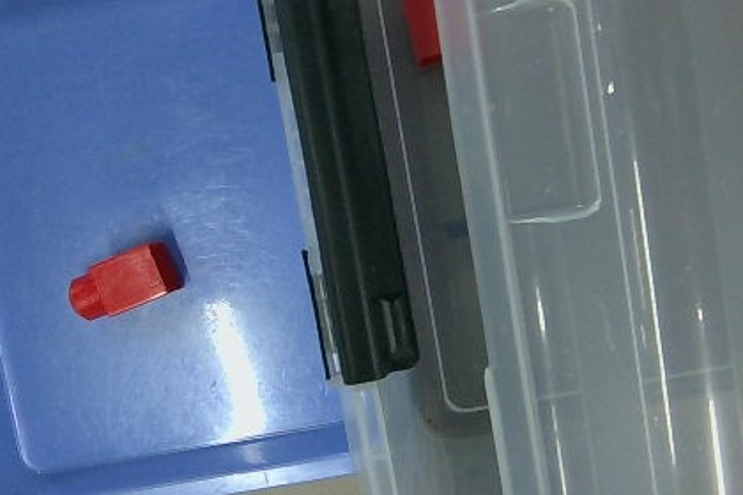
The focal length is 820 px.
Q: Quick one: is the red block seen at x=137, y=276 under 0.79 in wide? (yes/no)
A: no
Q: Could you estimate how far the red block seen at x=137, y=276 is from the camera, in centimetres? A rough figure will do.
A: Its depth is about 47 cm.
